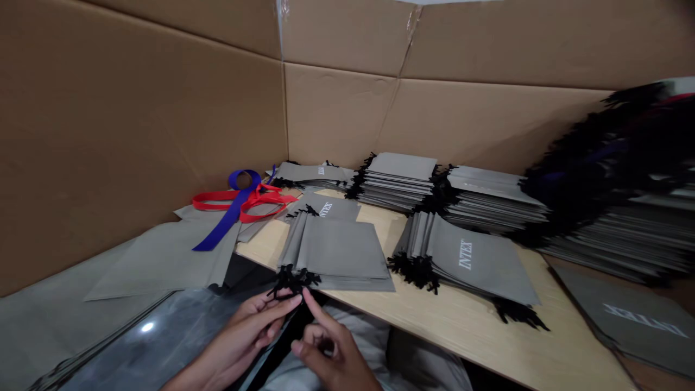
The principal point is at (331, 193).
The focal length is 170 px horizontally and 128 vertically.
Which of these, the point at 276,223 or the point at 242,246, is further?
the point at 276,223

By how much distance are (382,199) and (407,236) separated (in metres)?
0.168

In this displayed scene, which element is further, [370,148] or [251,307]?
[370,148]

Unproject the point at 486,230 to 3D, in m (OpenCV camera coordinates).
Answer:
(0.405, 0.128, 0.446)

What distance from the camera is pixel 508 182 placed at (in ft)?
1.576

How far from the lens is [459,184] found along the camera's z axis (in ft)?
1.530

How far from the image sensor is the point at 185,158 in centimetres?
56.8

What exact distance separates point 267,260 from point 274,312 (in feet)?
0.374

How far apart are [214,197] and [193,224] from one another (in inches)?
3.94

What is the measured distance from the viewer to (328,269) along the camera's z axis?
31.0cm

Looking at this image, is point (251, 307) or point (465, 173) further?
point (465, 173)

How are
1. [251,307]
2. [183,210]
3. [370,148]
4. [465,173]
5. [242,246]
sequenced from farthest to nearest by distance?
[370,148]
[465,173]
[183,210]
[242,246]
[251,307]

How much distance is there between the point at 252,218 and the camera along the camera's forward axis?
1.388ft

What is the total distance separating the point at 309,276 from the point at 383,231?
237mm

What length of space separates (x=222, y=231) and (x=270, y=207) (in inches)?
5.29

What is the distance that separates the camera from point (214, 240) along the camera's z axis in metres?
0.345

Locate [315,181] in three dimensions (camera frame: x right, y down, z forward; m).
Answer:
(-0.059, -0.055, 0.599)

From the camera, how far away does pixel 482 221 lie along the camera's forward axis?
43.8 centimetres

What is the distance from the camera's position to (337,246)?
36.2cm

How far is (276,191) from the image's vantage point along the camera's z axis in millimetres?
509

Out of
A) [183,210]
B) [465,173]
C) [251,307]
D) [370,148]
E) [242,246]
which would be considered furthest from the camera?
[370,148]

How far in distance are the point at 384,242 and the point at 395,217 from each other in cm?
13.2

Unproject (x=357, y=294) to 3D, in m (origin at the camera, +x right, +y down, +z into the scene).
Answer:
(0.044, 0.232, 0.295)
